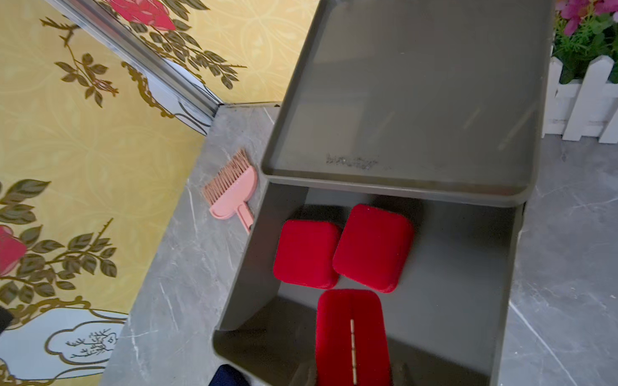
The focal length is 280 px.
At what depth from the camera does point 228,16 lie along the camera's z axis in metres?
0.505

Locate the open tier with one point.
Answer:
(500, 290)

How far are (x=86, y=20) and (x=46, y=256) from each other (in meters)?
0.404

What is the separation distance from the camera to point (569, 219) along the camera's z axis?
0.916 feet

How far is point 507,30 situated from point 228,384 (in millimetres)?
495

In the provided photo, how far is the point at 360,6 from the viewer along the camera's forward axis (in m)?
0.275

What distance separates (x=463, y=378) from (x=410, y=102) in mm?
183

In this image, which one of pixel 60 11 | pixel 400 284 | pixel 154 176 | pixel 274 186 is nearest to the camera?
pixel 400 284

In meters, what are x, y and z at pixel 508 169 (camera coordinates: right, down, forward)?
(0.113, -0.012, 0.147)

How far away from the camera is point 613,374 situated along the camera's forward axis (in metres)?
0.215

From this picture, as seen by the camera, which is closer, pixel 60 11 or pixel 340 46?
pixel 340 46

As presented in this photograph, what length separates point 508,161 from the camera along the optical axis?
14.9 cm

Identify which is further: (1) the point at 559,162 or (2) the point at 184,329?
(2) the point at 184,329

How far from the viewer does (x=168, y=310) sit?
22.70 inches

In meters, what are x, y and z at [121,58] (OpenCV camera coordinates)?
(-0.371, -0.250, 0.659)

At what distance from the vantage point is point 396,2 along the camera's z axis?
0.823 feet

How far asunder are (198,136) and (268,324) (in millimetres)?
643

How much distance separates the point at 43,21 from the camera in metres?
0.569
